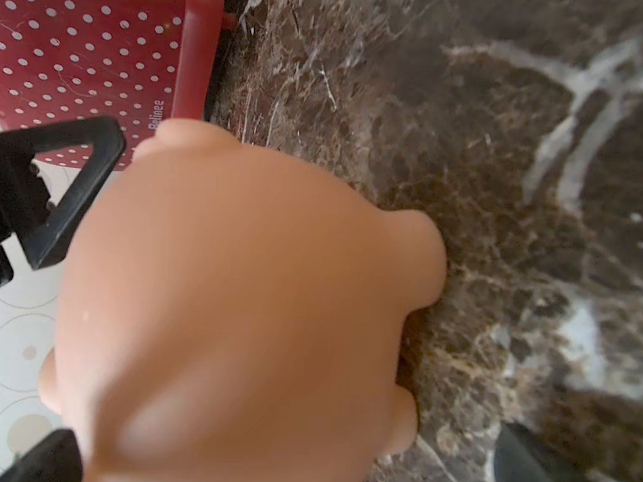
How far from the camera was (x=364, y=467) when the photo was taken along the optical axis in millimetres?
118

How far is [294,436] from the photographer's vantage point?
0.326ft

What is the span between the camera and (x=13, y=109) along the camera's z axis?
1.104 feet

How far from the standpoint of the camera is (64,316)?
102mm

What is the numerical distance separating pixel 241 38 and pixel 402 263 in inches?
10.04

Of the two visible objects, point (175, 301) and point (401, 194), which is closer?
point (175, 301)

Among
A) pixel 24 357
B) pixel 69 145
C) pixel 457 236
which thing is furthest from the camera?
pixel 24 357

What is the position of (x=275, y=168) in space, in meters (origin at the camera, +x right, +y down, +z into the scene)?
(-0.012, -0.018, 0.107)

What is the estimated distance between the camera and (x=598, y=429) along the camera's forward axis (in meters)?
0.091

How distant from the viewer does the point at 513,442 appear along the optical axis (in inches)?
3.75

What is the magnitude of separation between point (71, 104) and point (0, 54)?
62mm

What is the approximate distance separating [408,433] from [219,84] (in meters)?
0.321

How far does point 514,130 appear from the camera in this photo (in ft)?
0.339

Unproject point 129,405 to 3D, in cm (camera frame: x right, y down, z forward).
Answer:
(-4.2, 3.3, 9.1)

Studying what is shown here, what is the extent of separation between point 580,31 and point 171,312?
0.333 ft

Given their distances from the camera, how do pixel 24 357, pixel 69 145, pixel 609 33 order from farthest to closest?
pixel 24 357 → pixel 69 145 → pixel 609 33

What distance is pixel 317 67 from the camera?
195mm

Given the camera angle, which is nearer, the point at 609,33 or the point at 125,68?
the point at 609,33

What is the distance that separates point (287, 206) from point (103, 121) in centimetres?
13.0

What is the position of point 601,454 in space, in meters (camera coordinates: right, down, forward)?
(0.054, 0.038, 0.091)

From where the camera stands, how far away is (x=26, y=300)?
23.16 inches

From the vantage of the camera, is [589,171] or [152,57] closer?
[589,171]
